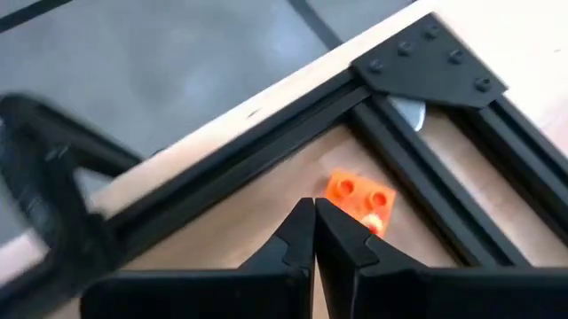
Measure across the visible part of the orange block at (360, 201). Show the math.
True span ≈ 3.4 cm
Opposite edges: (325, 187), (390, 213)
Span in the image = √((390 - 325)² + (213 - 187)²) = 70 px
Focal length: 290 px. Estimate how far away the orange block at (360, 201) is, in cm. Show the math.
Distance from the camera = focal length × true span / span in the image = 290 × 3.4 / 70 = 14.1 cm
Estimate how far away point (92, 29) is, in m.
1.19
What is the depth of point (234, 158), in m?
0.15
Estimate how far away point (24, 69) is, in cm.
112.9
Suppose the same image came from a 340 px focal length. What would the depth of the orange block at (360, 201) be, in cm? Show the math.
Distance from the camera = focal length × true span / span in the image = 340 × 3.4 / 70 = 16.5 cm
